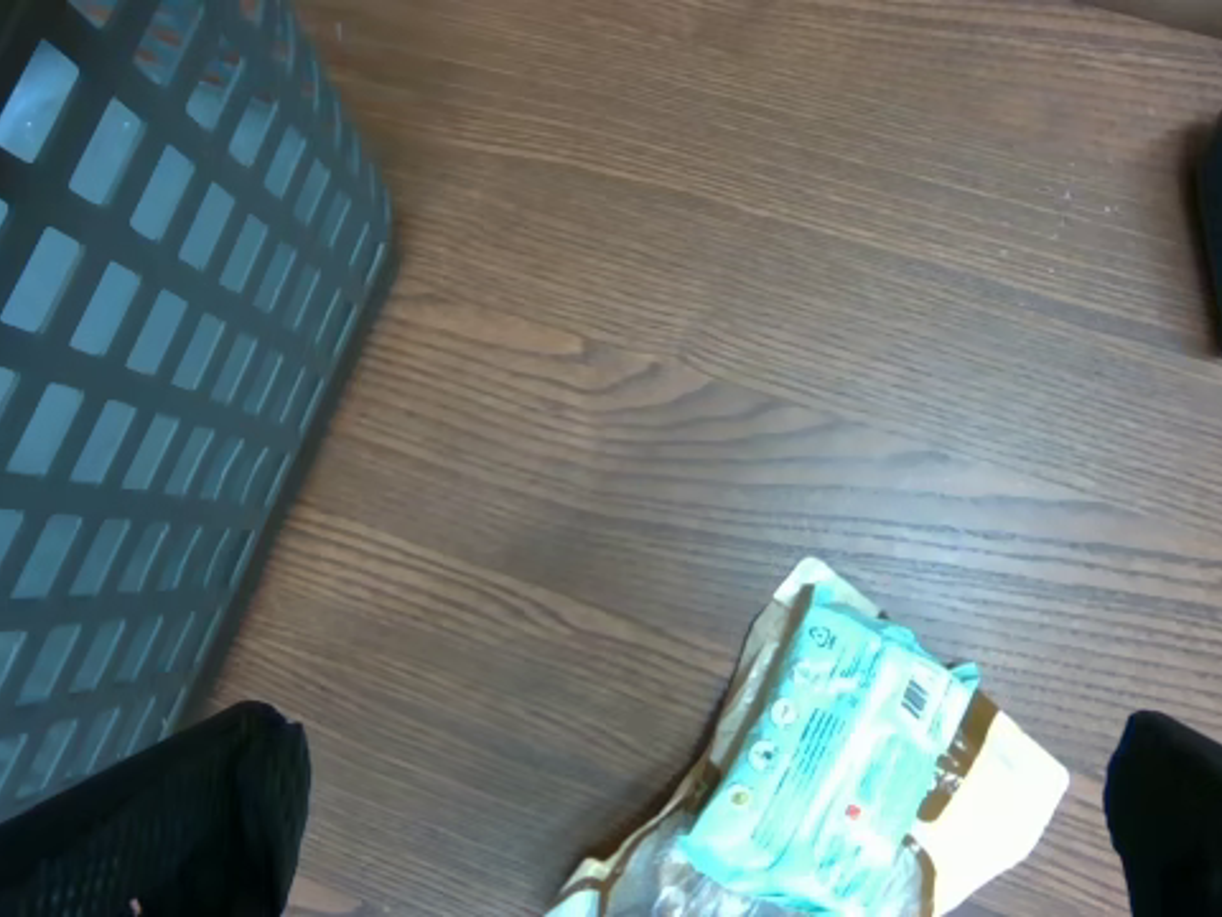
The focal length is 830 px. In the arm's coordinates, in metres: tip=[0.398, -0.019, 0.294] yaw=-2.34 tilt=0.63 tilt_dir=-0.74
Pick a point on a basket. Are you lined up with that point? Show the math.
Basket: at (80, 383)
Spot straight below the gripper: (698, 643)
Gap right in the picture ≈ -0.173 m
Gap up in the picture ≈ 0.075 m
Picture right, in the arm's axes = (cos(yaw), sin(yaw)) = (cos(-2.34), sin(-2.34)) = (-0.696, -0.718)
Picture up, in the arm's axes = (-sin(yaw), cos(yaw)) = (0.718, -0.696)
Move = gap right × picture right + gap up × picture up = -0.173 × (-0.696, -0.718) + 0.075 × (0.718, -0.696) = (0.174, 0.072) m
New position = tip + move = (0.398, -0.019) + (0.174, 0.072) = (0.572, 0.053) m
Length of the move = √(0.174² + 0.072²) = 0.188 m
Lined up (within 0.02 m)? 0.188 ≥ 0.02, so no
